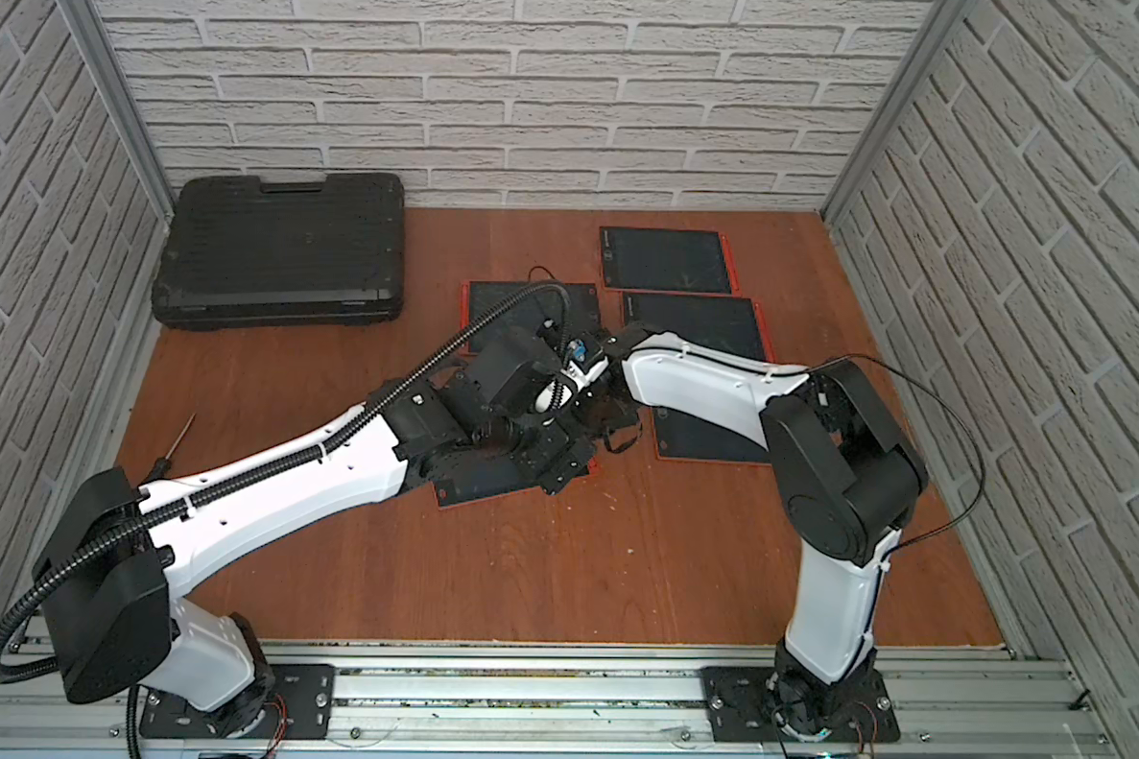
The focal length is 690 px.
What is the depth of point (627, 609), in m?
0.821
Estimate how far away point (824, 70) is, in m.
1.055
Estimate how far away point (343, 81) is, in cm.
107.6
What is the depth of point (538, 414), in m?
0.684
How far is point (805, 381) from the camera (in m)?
0.548
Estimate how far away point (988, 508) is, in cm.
89.8
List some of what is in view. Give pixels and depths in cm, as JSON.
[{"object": "red tablet", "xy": [668, 259], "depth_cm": 116.1}, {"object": "red tablet", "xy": [540, 329], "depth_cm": 82.1}, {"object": "black plastic tool case", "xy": [237, 250], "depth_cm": 106.9}]
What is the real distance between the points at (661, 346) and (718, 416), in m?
0.096
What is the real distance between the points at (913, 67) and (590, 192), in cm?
51.3
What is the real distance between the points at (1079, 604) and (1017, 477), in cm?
14.4
